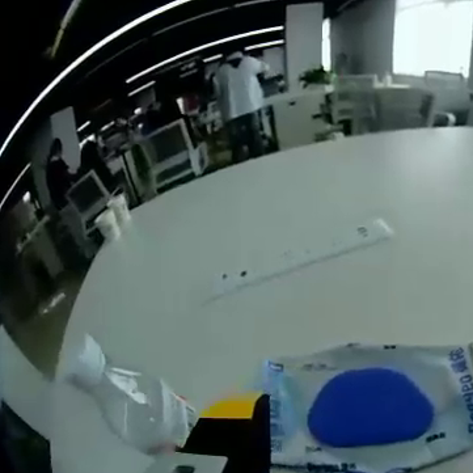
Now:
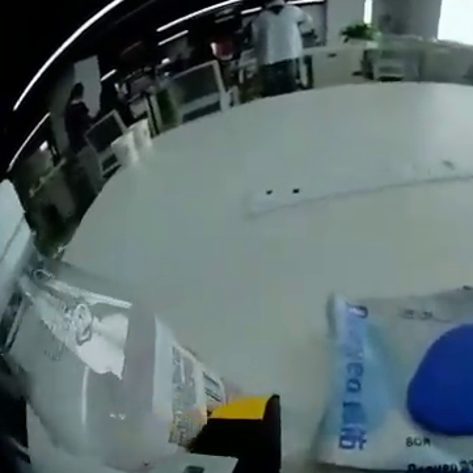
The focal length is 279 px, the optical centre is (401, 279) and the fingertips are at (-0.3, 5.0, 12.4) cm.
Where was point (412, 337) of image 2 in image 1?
[311, 382]
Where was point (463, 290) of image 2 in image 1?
[348, 346]
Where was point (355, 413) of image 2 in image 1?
[274, 430]
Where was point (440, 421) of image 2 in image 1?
[330, 436]
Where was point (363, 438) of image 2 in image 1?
[280, 445]
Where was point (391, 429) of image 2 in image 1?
[296, 440]
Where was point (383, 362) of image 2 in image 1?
[291, 398]
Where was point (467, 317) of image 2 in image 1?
[351, 365]
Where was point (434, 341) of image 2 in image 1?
[325, 383]
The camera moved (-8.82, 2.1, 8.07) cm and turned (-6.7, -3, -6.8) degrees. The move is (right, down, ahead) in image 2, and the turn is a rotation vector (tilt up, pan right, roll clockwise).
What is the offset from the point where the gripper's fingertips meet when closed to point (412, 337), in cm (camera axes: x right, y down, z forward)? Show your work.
Same point in image 1: (311, 382)
Lens distortion: too large to triangulate
Depth ≈ 17.4 cm
Right of the camera = (x - centre x) × depth / focal length = (412 - 401) × 17.4 / 279 = 0.7 cm
Down from the camera = (y - centre y) × depth / focal length = (337 - 279) × 17.4 / 279 = 3.6 cm
From the fingertips = (right, down, depth) - fingertips = (0.7, 3.6, 17.4) - (-0.3, 5.0, 12.4) = (1.0, -1.4, 5.0) cm
Between the fingers? no
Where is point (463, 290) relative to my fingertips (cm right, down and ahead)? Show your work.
Same point in image 1: (348, 346)
Lens distortion: small
Without the rotation = (348, 346) rotated by (6.7, 3, 6.8) degrees = (358, 306)
Parallax in x = 358 - 463 = -105 px
Pixels from centre = 358 - 401 = -43 px
Depth = (focal length × move right - pixels from centre × move ahead) / parallax = (279 × (-8.82) - (-43) × 8.07) / (-105) = (-2460.78 - (-347.01)) / (-105) = -2113.77 / (-105) = 20.1 cm
Right of the camera = (x - centre x) × depth / focal length = (463 - 401) × 20.1 / 279 = 4.5 cm
Down from the camera = (y - centre y) × depth / focal length = (290 - 279) × 20.1 / 279 = 0.8 cm
From the fingertips = (right, down, depth) - fingertips = (4.5, 0.8, 20.1) - (-0.3, 5.0, 12.4) = (4.8, -4.2, 7.7) cm
Between the fingers? no
